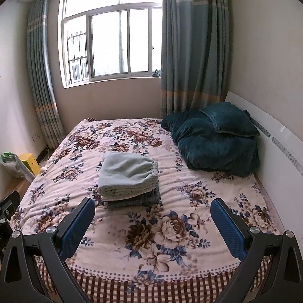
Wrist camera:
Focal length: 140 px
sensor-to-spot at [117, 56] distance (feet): 5.6
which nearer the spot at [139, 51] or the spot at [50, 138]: spot at [139, 51]
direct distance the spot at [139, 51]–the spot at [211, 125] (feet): 4.9
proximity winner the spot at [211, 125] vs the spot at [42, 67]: spot at [211, 125]
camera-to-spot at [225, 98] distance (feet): 5.3
